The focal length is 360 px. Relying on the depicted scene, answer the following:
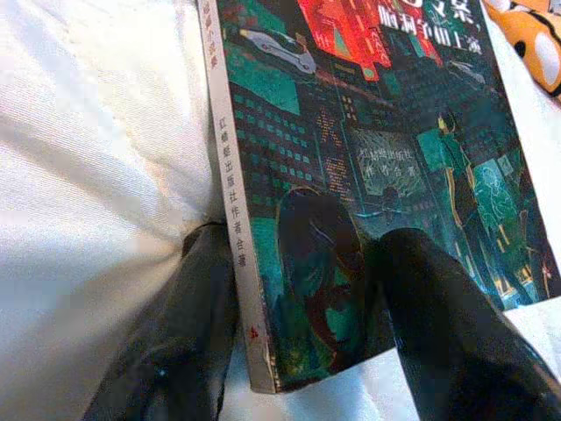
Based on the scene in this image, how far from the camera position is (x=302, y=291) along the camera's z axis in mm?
81

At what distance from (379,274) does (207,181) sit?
5.3 cm

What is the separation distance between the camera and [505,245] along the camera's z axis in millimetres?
140

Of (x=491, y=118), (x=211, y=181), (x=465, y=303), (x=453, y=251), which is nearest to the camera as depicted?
(x=465, y=303)

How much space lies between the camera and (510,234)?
14.3cm

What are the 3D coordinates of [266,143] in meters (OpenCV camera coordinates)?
(-0.004, -0.017, 0.088)

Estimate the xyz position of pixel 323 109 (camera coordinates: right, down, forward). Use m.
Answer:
(0.012, -0.031, 0.106)

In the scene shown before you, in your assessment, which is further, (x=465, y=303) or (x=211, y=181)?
(x=211, y=181)

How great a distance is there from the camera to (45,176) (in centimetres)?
7.1

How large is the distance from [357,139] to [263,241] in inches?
2.03

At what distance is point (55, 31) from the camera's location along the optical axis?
3.05 inches

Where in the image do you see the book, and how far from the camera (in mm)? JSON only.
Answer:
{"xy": [368, 113], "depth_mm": 119}

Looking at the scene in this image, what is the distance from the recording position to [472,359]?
5.8 centimetres

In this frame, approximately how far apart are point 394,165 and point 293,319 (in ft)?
0.217

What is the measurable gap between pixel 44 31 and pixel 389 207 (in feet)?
0.320

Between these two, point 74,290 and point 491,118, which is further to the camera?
point 491,118

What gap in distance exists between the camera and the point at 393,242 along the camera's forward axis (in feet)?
0.312

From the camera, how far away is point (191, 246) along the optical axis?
0.088m
